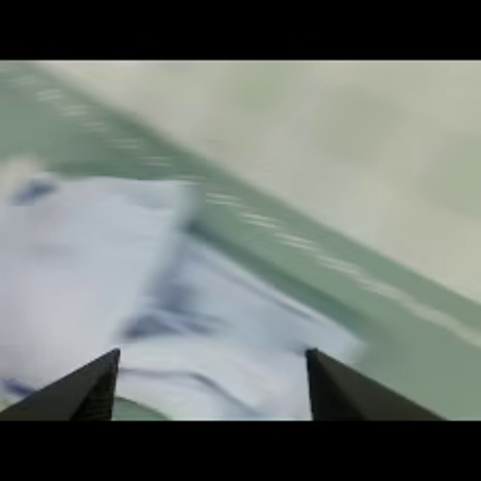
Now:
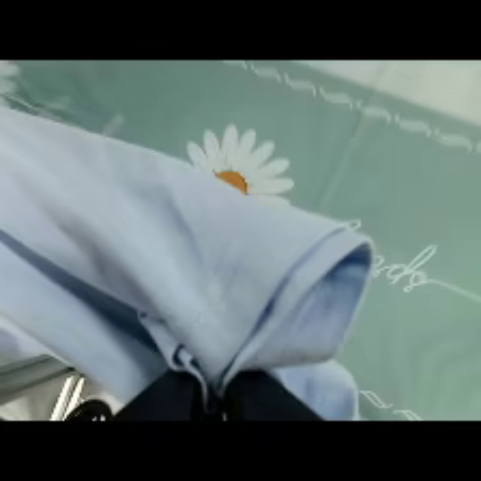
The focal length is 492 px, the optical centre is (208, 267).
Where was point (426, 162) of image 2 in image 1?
out of view
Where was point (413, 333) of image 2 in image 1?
out of view
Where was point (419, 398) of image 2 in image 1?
out of view
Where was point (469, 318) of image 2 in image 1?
out of view
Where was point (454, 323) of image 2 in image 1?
out of view
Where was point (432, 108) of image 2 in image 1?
out of view
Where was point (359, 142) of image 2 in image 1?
out of view
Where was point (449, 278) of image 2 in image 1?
out of view
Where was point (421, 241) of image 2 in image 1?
out of view
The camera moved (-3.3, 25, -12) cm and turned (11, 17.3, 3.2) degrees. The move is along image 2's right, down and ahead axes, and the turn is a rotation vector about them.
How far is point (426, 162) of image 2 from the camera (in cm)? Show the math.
Match in image 1: out of view, so can't triangulate
Estimated depth ≈ 42.3 cm
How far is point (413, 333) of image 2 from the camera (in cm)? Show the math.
Match in image 1: out of view, so can't triangulate
Estimated depth ≈ 42.8 cm
